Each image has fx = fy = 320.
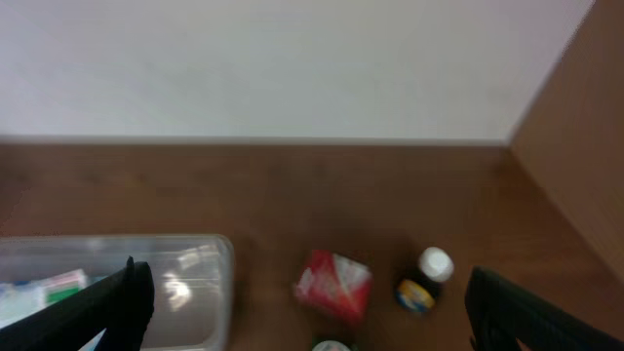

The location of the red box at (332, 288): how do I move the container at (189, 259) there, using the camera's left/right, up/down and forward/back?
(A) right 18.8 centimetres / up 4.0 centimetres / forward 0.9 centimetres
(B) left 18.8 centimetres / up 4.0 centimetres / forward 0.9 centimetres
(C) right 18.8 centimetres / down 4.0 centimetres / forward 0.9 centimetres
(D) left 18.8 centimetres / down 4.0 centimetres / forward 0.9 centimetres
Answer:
(C)
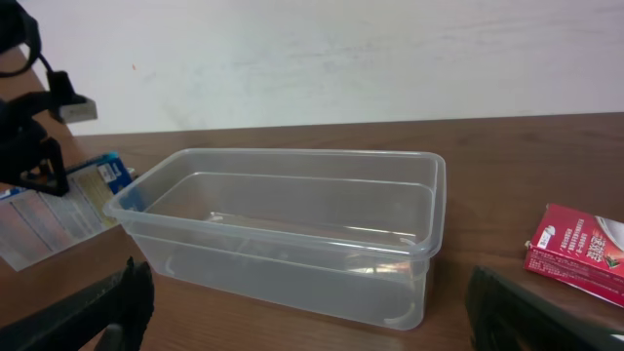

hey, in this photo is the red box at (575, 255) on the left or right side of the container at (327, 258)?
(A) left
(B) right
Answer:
(B)
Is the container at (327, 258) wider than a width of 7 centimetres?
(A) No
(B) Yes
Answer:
(B)
